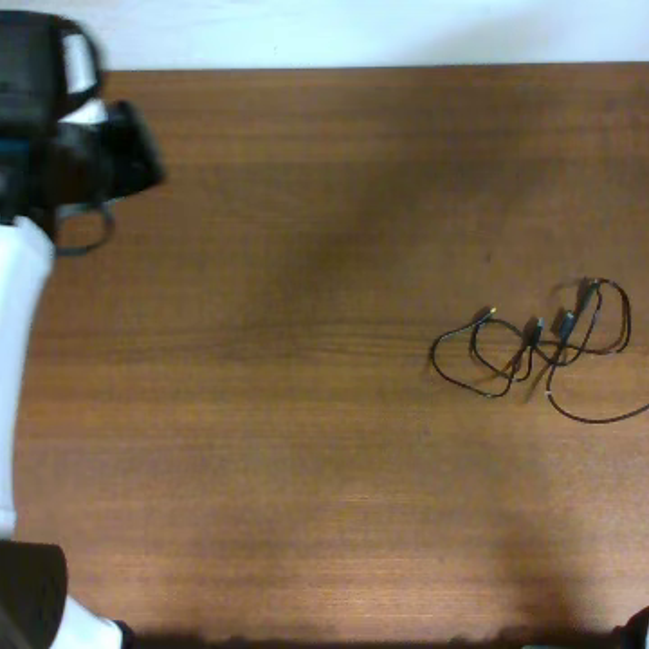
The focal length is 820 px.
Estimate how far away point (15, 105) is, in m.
0.518
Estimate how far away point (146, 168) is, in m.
0.640
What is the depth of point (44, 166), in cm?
47.7
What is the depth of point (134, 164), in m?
0.641
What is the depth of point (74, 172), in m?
0.526
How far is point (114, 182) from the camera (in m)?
0.631
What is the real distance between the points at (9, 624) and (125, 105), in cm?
38.2
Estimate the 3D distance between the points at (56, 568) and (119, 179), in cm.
29.6
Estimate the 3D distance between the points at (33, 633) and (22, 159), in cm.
26.7
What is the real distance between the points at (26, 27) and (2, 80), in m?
0.036
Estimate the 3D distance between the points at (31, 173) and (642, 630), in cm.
60.2
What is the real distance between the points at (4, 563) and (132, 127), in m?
0.350
